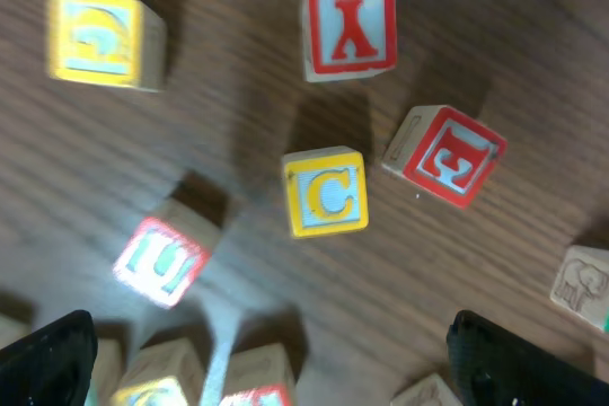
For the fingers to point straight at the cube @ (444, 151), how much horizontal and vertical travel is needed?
right by 6.6 centimetres, up by 3.0 centimetres

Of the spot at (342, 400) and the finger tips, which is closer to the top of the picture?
the finger tips

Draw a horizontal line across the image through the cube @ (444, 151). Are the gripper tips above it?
no

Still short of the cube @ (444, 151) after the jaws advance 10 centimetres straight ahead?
no

